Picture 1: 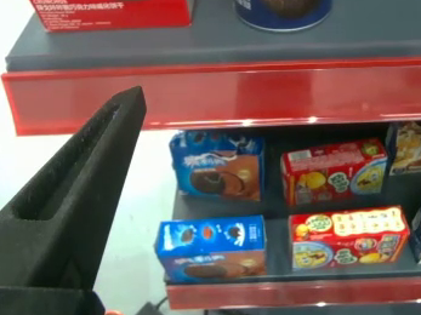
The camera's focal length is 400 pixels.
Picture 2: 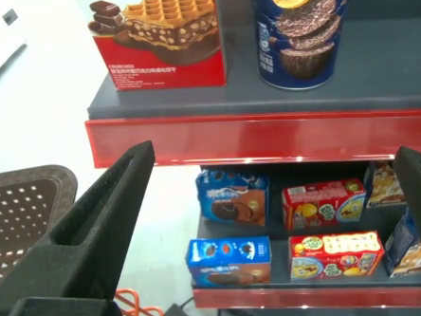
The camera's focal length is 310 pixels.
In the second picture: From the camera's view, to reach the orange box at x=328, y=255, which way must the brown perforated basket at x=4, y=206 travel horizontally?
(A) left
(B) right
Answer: B
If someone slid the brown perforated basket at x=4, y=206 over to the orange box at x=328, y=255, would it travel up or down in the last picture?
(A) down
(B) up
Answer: A
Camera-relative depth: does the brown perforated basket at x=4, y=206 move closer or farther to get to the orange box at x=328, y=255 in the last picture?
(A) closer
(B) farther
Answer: B
